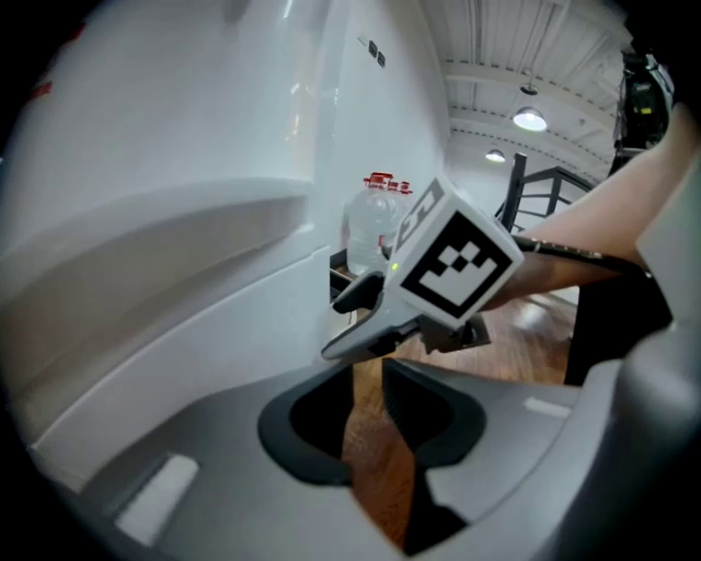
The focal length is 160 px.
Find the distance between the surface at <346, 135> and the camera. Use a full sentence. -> The depth at the surface at <346, 135> is 653mm.
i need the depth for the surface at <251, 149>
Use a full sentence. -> In this image, the depth of the surface at <251, 149> is roughly 80mm.
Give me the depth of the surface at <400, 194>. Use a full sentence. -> The surface at <400, 194> has a depth from the camera of 939mm.
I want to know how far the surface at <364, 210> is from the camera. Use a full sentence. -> The camera's distance to the surface at <364, 210> comes out to 753mm.
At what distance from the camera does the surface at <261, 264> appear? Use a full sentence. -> The camera sees the surface at <261, 264> at a depth of 100mm.
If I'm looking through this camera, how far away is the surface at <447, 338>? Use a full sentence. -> As far as I can tell, the surface at <447, 338> is 133mm from the camera.
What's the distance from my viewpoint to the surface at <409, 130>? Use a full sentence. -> The surface at <409, 130> appears at a camera distance of 1146mm.
